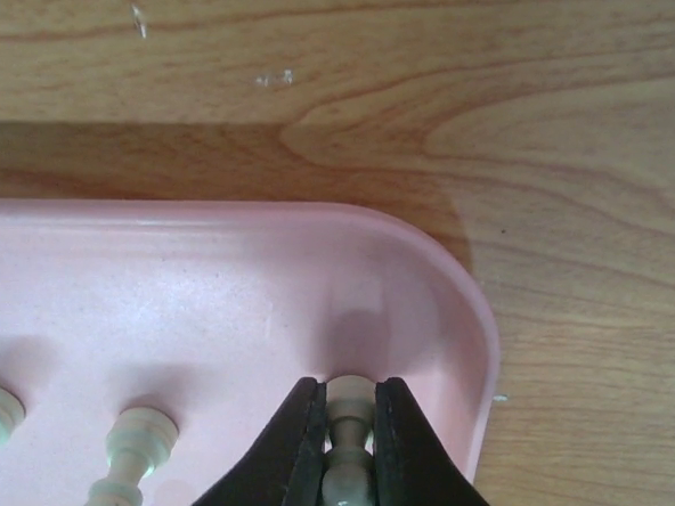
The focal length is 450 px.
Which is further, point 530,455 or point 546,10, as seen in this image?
point 530,455

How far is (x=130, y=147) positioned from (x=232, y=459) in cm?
8.3

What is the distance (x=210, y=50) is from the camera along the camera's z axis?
7.4cm

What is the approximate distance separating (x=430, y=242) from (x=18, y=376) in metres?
0.102

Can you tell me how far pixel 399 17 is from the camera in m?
0.071

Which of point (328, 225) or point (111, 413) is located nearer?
point (328, 225)

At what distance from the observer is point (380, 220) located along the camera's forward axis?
78 millimetres

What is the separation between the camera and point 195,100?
7.8 centimetres

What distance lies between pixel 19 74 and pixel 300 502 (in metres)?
0.084

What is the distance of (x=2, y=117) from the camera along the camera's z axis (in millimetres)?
81

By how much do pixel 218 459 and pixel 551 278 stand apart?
9.5 cm

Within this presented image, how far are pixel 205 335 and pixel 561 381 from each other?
84 millimetres

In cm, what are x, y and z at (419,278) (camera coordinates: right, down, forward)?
(1.6, 0.5, 8.8)

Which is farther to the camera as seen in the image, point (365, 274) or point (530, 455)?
point (530, 455)

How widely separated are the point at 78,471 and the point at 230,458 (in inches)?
1.71

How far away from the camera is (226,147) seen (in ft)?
0.269

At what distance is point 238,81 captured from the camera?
7.6 centimetres

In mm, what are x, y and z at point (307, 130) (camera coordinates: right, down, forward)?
(-5, -22, 80)

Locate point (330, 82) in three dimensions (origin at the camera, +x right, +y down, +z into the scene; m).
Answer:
(-0.001, -0.029, 0.076)

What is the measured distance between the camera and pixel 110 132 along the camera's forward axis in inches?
3.20

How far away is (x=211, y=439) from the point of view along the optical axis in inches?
4.55
